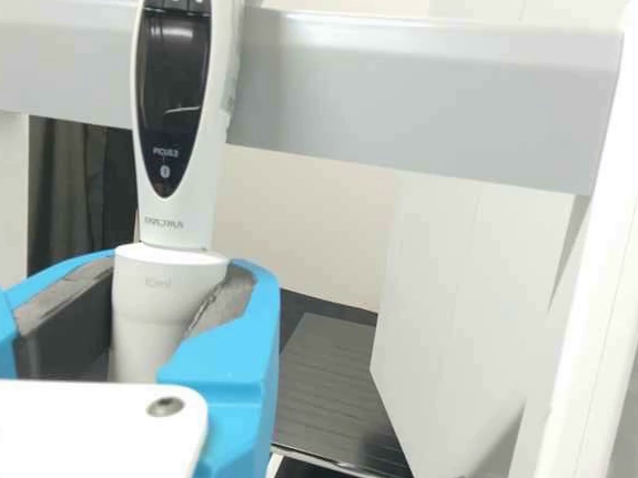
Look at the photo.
the pipette at (x=180, y=296) camera distance: 11.2 centimeters.
straight-line distance the pipette at (x=180, y=296) to the point at (x=611, y=231): 12.4 centimeters.
the point at (x=611, y=231) distance from lens: 14.4 centimeters.
point-to-point distance the point at (x=206, y=70)–the point at (x=519, y=243): 21.2 centimeters.
the point at (x=319, y=132) observed depth: 17.4 centimeters.
